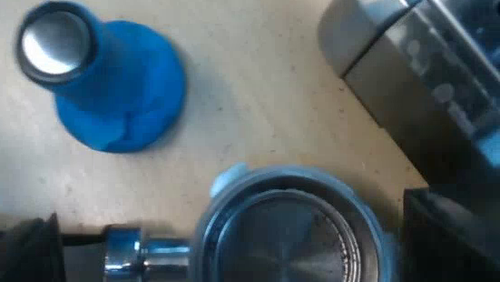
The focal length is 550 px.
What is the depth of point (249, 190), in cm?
17.5
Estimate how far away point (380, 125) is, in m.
0.203
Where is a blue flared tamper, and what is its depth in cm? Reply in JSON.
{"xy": [113, 75], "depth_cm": 15.6}
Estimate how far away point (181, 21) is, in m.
0.217
